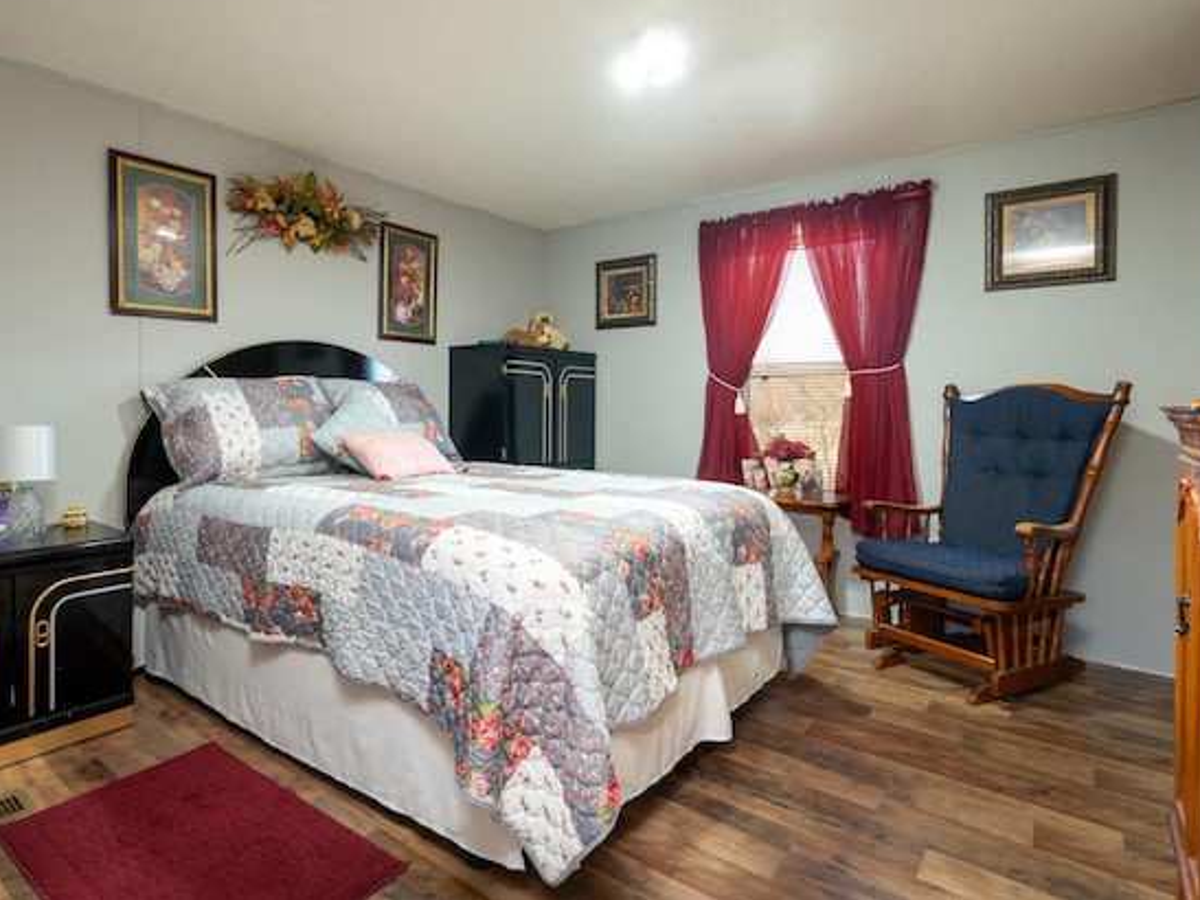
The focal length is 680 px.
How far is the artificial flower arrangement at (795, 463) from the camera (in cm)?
376.4
